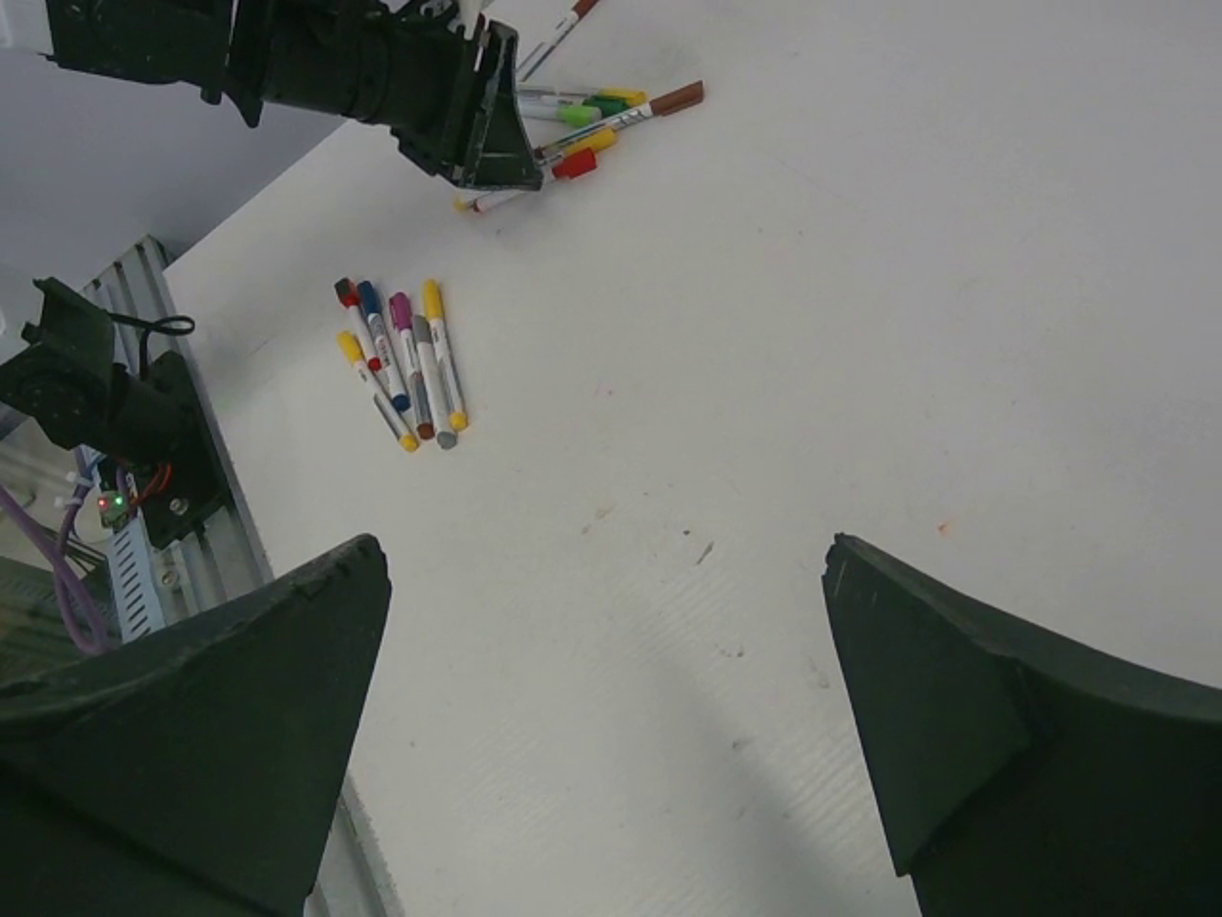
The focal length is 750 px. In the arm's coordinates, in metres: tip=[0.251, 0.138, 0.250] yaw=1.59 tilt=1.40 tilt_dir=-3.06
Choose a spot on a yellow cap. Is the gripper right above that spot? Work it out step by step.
Yellow cap: pixel (434, 310)
Going straight down, the gripper lands at: (788, 732)
Gap right in the image: about -0.223 m
Gap up in the image: about 0.307 m
Image right, in the arm's axes = (cos(yaw), sin(yaw)) = (cos(1.59), sin(1.59)) = (-0.019, 1.000)
Image up, in the arm's axes = (-sin(yaw), cos(yaw)) = (-1.000, -0.019)
Move = gap right * image right + gap up * image up = -0.223 * (-0.019, 1.000) + 0.307 * (-1.000, -0.019) = (-0.303, -0.229) m
Target = tip + move = (0.251, 0.138) + (-0.303, -0.229) = (-0.052, -0.091) m
Distance to move = sqrt((-0.303)^2 + (-0.229)^2) = 0.380 m
Lined up (within 0.02 m)? 0.380 >= 0.02, so no
